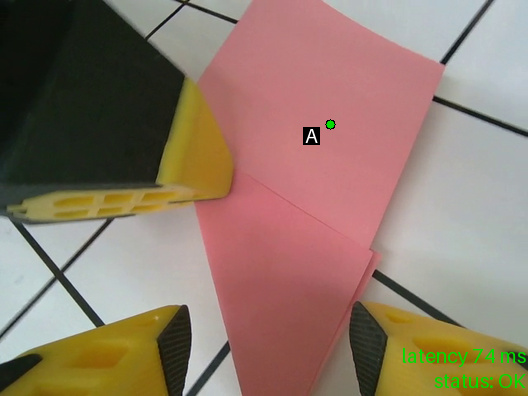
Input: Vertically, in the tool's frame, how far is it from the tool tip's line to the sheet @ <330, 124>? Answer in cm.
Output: 3.7 centimetres up
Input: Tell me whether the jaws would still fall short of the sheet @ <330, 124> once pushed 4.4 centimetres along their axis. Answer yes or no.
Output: yes
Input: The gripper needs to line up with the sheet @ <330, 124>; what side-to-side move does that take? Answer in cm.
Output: 2.8 centimetres to the right
